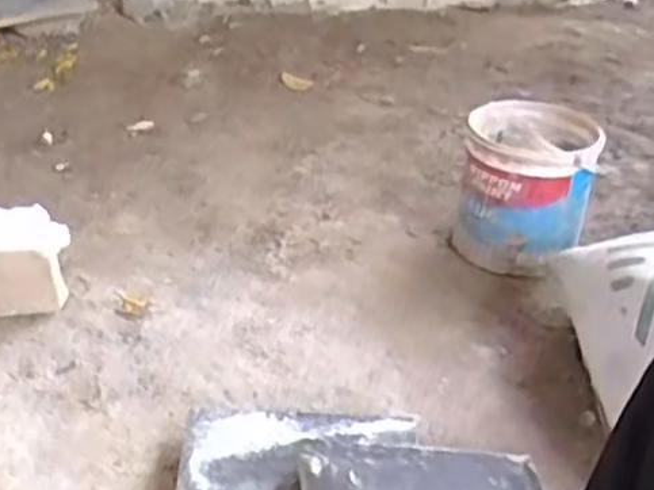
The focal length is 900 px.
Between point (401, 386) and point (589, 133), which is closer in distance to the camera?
point (401, 386)

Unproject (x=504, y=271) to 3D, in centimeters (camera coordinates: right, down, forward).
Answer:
(25.3, 3.8, 130.3)

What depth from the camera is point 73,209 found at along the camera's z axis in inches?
52.63

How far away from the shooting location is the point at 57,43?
1865 mm

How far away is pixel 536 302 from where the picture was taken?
1213mm

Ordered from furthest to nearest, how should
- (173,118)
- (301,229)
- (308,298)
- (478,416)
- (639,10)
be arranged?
(639,10) → (173,118) → (301,229) → (308,298) → (478,416)

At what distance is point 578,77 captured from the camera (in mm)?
1863

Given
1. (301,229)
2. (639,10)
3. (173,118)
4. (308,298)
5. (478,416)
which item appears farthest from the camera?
(639,10)

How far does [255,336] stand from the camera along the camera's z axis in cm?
111.3

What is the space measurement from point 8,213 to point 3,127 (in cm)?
45.3

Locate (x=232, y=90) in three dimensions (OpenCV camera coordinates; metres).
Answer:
(-0.180, -0.295, 1.697)

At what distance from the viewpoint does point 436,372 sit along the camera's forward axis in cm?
108.4

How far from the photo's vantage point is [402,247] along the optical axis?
1.314 metres

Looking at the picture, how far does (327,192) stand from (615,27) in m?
0.920

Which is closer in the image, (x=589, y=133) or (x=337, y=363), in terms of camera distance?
(x=337, y=363)

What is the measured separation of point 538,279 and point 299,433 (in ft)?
1.517

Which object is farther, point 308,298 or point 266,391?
point 308,298

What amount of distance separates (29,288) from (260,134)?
65.5cm

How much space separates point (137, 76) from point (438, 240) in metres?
0.828

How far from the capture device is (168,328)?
3.657 ft

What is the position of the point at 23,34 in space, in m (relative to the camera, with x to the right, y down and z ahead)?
(-0.630, -0.438, 1.828)

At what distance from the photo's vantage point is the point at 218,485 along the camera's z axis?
2.898ft

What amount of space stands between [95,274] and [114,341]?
13.5 cm
